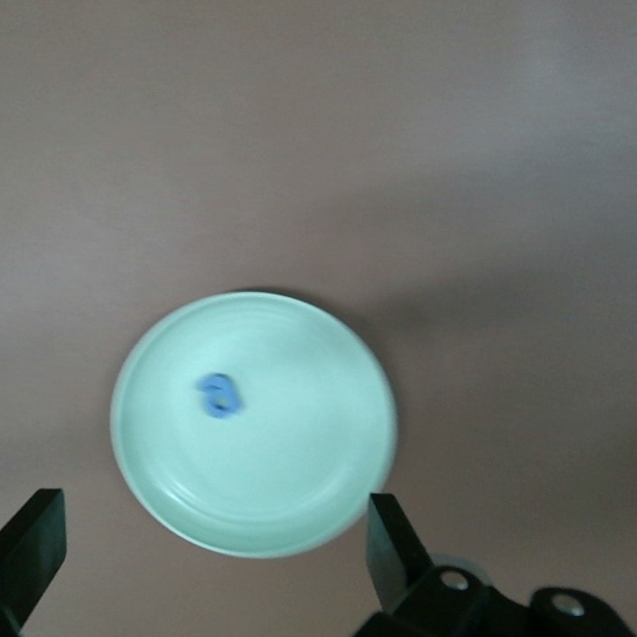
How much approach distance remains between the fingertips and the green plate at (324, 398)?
217 millimeters or so.
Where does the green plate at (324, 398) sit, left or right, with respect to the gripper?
Right, judging by the image.
